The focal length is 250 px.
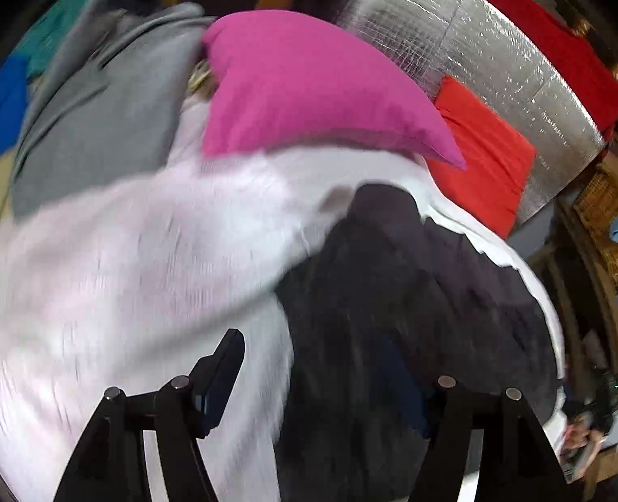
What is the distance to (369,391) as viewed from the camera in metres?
0.163

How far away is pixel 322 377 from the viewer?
0.165m

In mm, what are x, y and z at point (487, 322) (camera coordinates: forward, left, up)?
(278, -257, -98)

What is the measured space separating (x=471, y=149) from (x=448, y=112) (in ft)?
0.430

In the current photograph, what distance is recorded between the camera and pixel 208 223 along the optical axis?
26.5cm

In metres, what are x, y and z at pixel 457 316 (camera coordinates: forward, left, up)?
(0.254, -0.179, -0.076)

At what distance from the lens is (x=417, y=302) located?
0.755 ft

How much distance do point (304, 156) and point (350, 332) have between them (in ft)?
0.900

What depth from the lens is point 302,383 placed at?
16.5 centimetres

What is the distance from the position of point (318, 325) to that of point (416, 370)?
0.385 ft

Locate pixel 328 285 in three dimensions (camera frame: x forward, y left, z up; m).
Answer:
(0.206, -0.016, -0.029)

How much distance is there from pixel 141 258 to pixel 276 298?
14.5 centimetres

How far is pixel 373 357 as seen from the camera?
0.178 meters

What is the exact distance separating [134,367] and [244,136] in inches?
9.48

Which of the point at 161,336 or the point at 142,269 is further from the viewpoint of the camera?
the point at 142,269

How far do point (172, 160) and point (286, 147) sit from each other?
174 mm

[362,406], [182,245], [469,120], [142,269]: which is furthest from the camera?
[469,120]

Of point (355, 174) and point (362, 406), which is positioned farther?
point (355, 174)

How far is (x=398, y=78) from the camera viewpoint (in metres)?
0.307

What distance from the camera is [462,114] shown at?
560mm

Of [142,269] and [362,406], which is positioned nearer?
[362,406]

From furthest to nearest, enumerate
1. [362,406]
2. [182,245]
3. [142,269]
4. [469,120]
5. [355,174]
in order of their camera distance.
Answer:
1. [469,120]
2. [355,174]
3. [182,245]
4. [142,269]
5. [362,406]

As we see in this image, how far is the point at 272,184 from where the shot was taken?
0.352 metres
